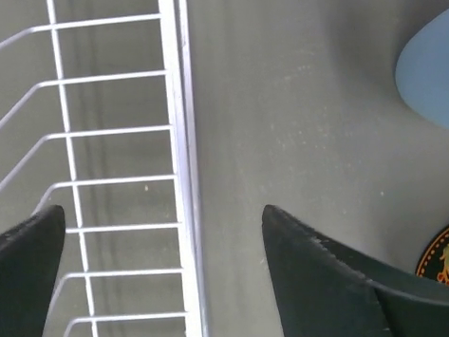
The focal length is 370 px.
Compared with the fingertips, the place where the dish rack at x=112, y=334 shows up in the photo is lower.
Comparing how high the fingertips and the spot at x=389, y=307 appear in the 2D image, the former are higher.
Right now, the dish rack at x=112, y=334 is 16.3 centimetres from the gripper tips.
